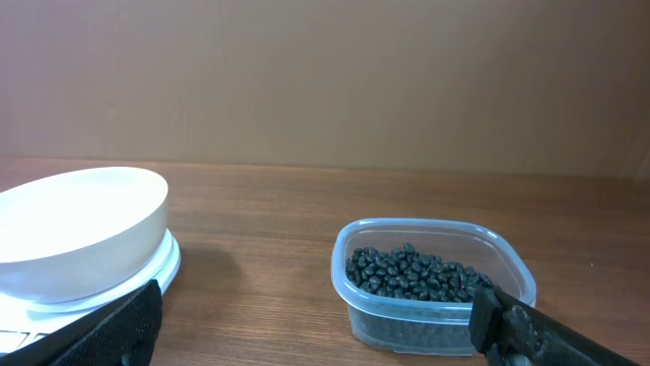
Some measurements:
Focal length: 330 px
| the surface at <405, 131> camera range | 589mm. |
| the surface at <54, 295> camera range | 263mm. |
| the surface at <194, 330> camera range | 302mm. |
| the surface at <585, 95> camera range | 536mm. |
